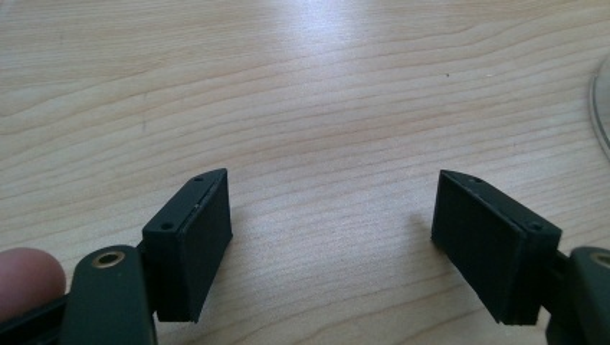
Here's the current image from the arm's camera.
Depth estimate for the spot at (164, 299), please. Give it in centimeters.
about 6.6 centimeters
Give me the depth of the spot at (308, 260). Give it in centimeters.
about 10.2 centimeters
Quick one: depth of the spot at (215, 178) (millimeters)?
about 86 millimeters
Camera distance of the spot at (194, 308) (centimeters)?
about 6.8 centimeters
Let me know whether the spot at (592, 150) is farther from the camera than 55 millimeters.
yes
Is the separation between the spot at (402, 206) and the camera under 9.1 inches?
yes
